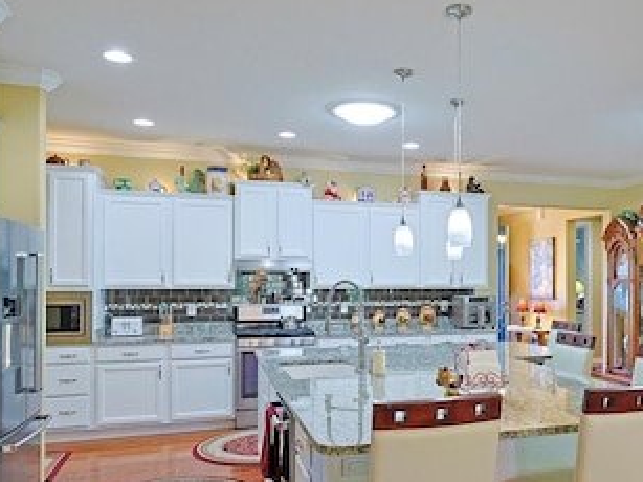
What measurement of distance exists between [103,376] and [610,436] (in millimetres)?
4768

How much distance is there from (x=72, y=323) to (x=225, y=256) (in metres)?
1.43

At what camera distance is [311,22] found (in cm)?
333

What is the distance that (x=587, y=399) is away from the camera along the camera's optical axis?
1.89m

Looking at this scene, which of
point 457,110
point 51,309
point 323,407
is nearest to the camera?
point 323,407

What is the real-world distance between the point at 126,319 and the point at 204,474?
1.99 metres

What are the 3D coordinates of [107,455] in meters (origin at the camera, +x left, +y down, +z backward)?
(1.65, 1.72, -5.21)

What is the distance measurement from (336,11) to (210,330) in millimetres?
3911

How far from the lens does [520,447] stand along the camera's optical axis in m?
2.50

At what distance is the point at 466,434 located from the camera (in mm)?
1864

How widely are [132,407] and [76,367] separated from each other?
22.6 inches

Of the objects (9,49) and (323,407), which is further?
(9,49)

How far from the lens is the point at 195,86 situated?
456 centimetres

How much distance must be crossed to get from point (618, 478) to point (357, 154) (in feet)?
16.3

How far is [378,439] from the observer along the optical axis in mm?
1831

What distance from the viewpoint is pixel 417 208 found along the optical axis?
22.1 ft

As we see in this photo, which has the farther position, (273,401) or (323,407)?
(273,401)

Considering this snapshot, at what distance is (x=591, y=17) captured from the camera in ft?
9.94

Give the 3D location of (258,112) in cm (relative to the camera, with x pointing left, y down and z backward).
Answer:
(45, -100, -512)

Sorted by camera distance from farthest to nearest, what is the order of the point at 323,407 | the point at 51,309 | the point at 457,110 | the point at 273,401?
the point at 51,309 > the point at 457,110 > the point at 273,401 > the point at 323,407

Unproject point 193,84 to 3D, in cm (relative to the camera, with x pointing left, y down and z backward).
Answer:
(83, -104, -452)

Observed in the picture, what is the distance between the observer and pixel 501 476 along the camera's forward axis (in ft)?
7.89
